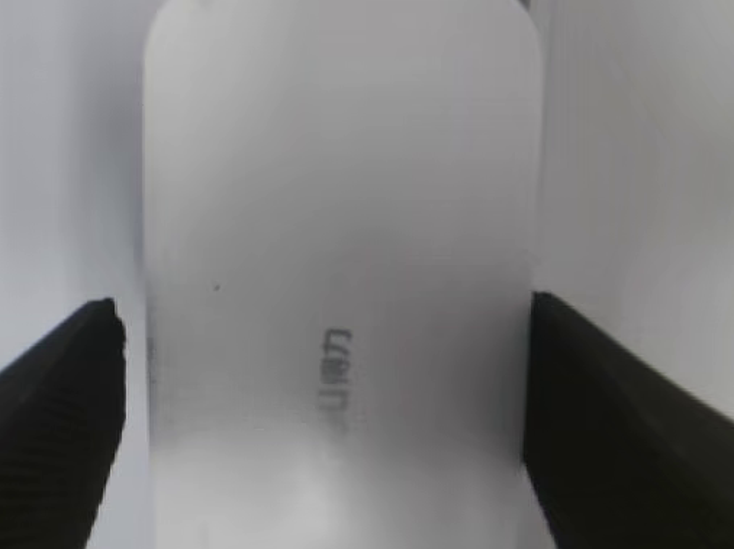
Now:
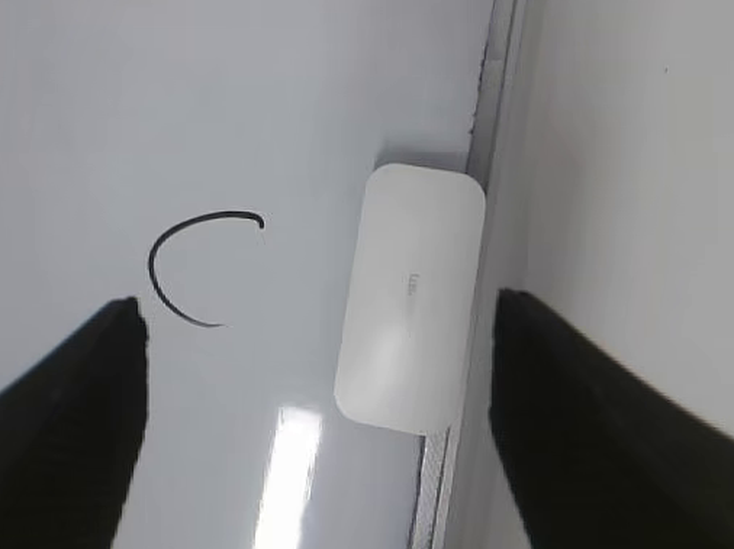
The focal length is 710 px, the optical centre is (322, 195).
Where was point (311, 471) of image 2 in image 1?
out of view
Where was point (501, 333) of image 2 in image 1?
on the gripper
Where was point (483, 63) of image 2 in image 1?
out of view
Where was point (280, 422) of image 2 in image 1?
out of view
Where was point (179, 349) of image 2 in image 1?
out of view
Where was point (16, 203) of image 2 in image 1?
out of view
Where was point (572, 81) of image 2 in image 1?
out of view
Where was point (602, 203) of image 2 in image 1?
out of view
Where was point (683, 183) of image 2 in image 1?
out of view
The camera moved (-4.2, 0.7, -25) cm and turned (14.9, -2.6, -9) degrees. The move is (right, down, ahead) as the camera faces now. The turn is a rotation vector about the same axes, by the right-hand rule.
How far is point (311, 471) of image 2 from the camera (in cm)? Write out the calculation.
Same point in image 1: out of view, so can't triangulate
Depth by eye ≈ 38.1 cm
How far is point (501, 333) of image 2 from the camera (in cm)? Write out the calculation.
Same point in image 1: it moves with the camera, so can't triangulate
Depth by eye ≈ 11.5 cm
